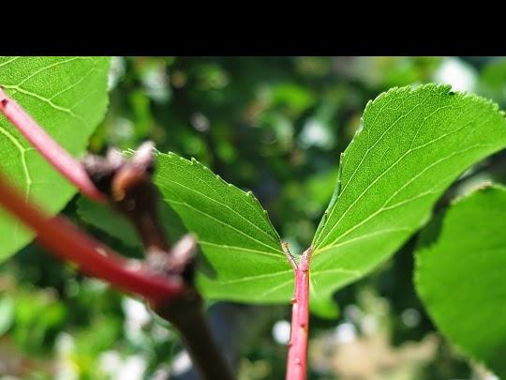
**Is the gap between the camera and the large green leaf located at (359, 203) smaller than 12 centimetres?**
no

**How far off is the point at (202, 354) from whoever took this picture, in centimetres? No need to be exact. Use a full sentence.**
The distance between the lens and the point at (202, 354) is 14 centimetres.

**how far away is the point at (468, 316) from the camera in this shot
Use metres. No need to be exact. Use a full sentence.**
The point at (468, 316) sits 0.26 metres from the camera.

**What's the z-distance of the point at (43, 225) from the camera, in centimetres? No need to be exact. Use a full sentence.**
In this image, the depth of the point at (43, 225) is roughly 13 centimetres.

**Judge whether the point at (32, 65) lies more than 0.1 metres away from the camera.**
yes

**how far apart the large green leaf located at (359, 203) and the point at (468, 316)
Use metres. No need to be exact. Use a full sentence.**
The distance from the large green leaf located at (359, 203) to the point at (468, 316) is 0.07 metres.

